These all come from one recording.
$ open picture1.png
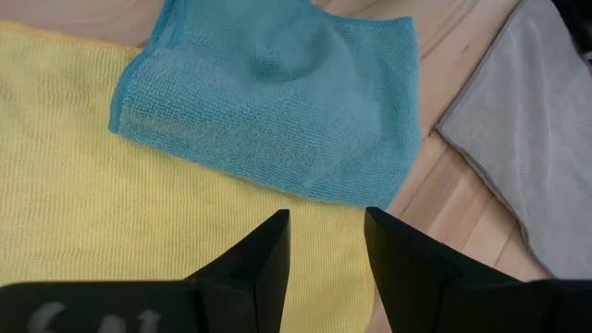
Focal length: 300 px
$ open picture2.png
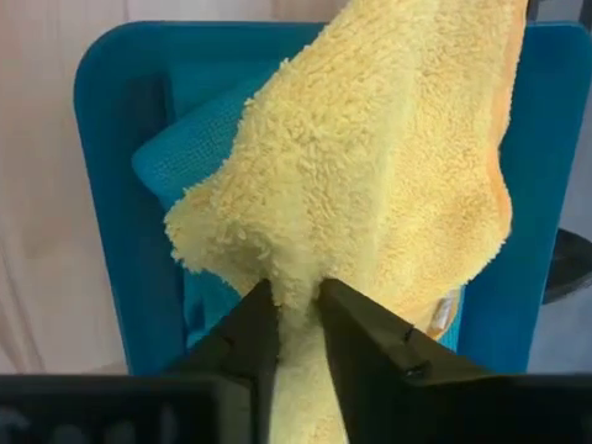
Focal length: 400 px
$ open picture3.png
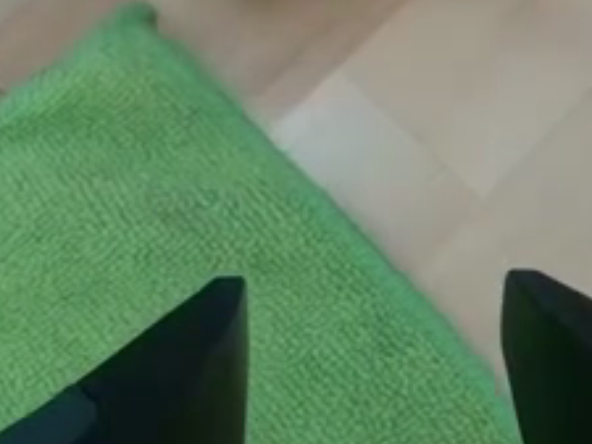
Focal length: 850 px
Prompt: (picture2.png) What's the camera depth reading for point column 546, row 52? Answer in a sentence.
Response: The distance from the camera to point column 546, row 52 comes out to 16.5 cm.

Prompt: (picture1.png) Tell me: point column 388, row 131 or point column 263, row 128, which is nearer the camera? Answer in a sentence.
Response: Looking at point column 388, row 131 and point column 263, row 128, the camera sits closer to point column 263, row 128.

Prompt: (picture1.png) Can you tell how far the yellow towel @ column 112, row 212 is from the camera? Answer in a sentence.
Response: The photo places the yellow towel @ column 112, row 212 at a depth of 17.8 cm.

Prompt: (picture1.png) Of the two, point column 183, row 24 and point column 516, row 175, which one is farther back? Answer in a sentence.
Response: Between point column 183, row 24 and point column 516, row 175, the object deeper in the scene is point column 516, row 175.

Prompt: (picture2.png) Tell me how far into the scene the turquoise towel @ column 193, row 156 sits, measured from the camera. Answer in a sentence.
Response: The range from the camera to the turquoise towel @ column 193, row 156 is 14.2 cm.

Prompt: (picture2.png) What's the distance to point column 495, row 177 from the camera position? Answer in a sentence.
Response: Point column 495, row 177 is at a depth of 14.2 cm.

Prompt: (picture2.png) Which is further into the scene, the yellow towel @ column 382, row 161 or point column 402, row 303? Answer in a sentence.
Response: Ranking the yellow towel @ column 382, row 161 and point column 402, row 303 by depth, the farther comes out as point column 402, row 303.

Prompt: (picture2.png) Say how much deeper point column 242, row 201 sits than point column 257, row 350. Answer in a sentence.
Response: Point column 242, row 201 sits deeper in the scene than point column 257, row 350, by 2.5 cm.

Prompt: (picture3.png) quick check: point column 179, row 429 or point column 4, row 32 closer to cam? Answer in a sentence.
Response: Between point column 4, row 32 and point column 179, row 429, the nearer to the camera turns out to be point column 179, row 429.

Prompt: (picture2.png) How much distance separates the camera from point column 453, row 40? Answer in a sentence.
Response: Point column 453, row 40 has a depth from the camera of 11.6 cm.

